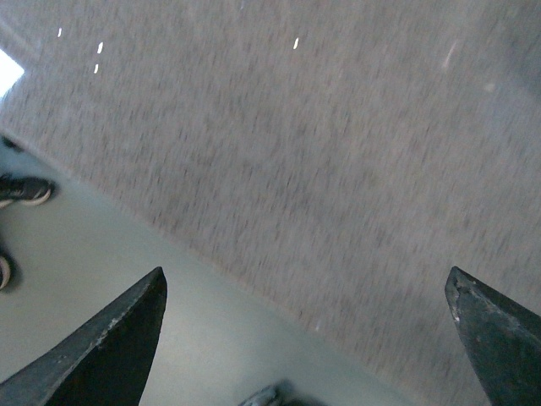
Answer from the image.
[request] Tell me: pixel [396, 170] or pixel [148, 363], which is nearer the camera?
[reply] pixel [148, 363]
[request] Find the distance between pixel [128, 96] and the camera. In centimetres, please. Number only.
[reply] 28.5
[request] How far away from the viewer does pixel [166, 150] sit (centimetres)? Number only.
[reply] 26.7
